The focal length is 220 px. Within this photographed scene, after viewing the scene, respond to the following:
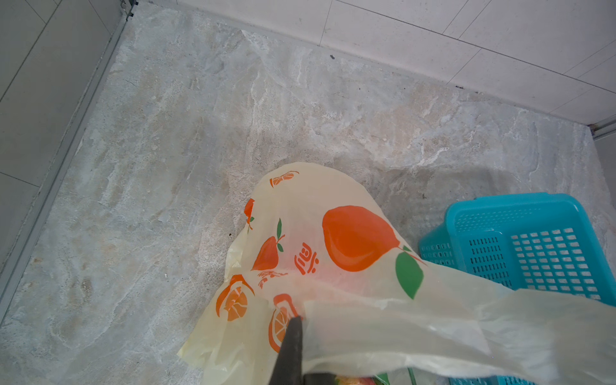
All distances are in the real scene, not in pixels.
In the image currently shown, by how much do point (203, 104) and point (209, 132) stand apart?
5.1 centimetres

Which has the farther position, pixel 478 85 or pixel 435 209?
pixel 478 85

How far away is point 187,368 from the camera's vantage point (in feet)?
0.89

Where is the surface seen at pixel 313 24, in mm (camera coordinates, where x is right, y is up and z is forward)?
(26, 334, 439)

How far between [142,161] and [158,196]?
0.06m

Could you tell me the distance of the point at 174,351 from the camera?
0.900 feet

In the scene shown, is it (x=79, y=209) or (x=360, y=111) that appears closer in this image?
(x=79, y=209)

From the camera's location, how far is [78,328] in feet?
0.86

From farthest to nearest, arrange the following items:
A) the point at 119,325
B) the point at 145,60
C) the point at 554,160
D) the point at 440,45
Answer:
the point at 554,160 → the point at 440,45 → the point at 145,60 → the point at 119,325

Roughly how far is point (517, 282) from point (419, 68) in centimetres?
44.5

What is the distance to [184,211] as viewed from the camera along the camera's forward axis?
0.32 meters

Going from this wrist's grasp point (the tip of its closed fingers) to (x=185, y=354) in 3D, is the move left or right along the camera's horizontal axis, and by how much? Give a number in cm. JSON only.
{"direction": "left", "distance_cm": 12.5}

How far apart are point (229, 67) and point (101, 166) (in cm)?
25.4

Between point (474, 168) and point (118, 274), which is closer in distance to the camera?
point (118, 274)

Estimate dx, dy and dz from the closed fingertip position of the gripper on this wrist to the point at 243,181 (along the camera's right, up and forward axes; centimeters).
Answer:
(-9.2, 7.7, 25.1)

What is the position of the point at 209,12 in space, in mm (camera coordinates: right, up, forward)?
(-178, 338, 416)

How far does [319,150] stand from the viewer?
1.260 feet

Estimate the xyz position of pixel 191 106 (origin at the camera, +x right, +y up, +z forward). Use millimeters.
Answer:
(-184, 146, 362)

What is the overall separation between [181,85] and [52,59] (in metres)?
0.15

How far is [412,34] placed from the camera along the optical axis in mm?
430

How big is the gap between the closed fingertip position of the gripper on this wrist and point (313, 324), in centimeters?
0.6

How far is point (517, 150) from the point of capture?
479 millimetres

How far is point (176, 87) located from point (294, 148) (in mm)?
222

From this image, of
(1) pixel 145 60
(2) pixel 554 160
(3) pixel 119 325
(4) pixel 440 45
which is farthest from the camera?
(2) pixel 554 160

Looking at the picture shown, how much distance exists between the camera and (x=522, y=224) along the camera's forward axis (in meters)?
0.38

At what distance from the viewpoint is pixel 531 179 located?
0.47 metres

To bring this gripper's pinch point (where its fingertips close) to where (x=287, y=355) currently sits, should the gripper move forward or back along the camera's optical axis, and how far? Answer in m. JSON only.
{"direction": "back", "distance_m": 0.022}
